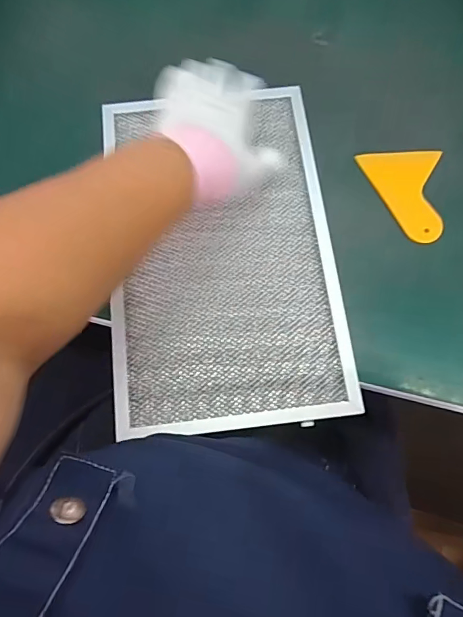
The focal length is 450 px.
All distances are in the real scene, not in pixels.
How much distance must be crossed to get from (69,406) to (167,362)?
0.393ft

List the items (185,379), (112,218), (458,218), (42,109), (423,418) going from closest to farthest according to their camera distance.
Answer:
(112,218)
(185,379)
(458,218)
(42,109)
(423,418)

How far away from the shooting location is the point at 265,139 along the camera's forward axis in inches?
17.90

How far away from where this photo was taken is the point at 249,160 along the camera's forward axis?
400mm

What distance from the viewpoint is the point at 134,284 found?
40.9 centimetres

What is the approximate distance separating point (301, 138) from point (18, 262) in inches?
12.36

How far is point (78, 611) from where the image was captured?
0.148 metres

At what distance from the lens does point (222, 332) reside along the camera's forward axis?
403 mm

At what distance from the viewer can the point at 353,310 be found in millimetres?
400

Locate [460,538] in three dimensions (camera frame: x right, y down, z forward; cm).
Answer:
(38.5, 38.6, 74.9)

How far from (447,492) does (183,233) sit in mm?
699

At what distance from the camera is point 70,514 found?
18.7 cm

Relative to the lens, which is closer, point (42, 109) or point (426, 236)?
point (426, 236)

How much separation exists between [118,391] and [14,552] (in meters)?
0.222

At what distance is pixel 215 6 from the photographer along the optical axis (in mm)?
538

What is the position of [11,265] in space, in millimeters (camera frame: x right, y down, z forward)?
(-121, -24, 245)

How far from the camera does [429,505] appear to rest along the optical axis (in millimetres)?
820

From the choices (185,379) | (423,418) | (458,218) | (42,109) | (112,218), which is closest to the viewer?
(112,218)

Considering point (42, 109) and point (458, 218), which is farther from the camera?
point (42, 109)

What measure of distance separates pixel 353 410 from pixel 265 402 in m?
0.074

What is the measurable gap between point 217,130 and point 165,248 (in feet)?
0.378

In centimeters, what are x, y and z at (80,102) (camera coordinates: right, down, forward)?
(-17.3, -23.6, 51.2)

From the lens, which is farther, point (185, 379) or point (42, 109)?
point (42, 109)
